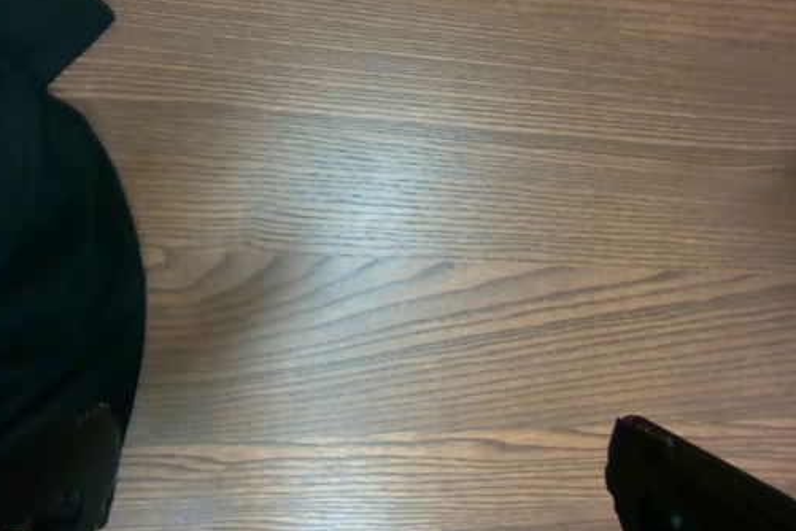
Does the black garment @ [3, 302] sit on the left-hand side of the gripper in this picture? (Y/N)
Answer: Y
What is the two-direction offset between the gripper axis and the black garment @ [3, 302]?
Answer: Shift 0.203 m left and 0.079 m down.
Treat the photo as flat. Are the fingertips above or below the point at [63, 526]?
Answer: In the photo, the fingertips are above the point at [63, 526].
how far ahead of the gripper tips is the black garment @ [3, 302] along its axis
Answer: Looks like 0.173 m.
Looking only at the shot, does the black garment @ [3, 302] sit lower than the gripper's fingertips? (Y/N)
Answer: N.
